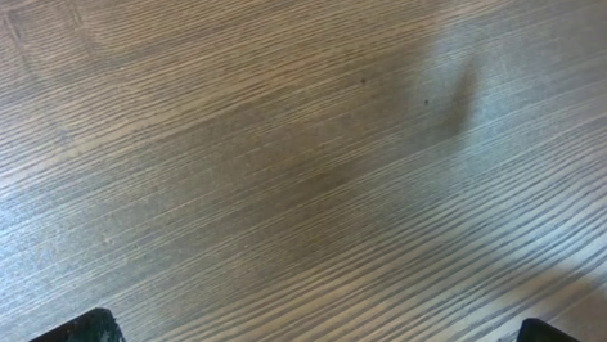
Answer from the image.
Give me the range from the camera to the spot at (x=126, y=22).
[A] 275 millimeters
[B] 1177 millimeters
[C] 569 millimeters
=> [A]
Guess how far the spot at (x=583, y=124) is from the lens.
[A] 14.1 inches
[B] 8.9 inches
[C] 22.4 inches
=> [A]
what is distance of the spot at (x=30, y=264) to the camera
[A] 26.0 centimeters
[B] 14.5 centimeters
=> [A]
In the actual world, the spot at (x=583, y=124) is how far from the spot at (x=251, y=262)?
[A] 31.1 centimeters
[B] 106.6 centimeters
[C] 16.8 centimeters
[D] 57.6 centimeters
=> [A]
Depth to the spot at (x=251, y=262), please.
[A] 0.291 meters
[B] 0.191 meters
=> [A]
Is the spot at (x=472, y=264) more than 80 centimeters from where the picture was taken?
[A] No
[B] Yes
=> [A]
